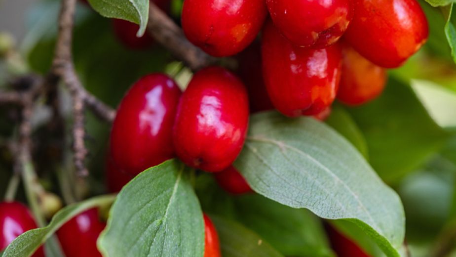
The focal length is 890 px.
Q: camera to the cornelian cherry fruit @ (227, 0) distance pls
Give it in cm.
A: 13.8cm
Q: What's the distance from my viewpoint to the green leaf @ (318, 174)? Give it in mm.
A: 146mm
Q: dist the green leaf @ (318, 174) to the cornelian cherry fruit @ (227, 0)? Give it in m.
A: 0.033m
